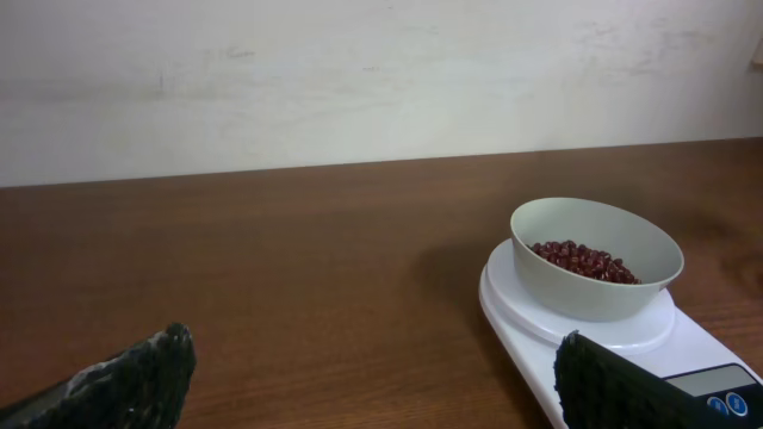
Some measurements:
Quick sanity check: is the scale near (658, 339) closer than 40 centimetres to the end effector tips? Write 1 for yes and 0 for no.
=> 1
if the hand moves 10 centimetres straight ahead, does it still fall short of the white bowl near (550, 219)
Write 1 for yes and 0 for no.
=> 1
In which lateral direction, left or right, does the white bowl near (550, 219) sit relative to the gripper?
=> Right.
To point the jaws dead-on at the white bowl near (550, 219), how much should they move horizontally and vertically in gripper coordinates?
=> Right 15.1 centimetres, down 8.5 centimetres.
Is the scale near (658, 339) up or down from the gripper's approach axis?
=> Down.
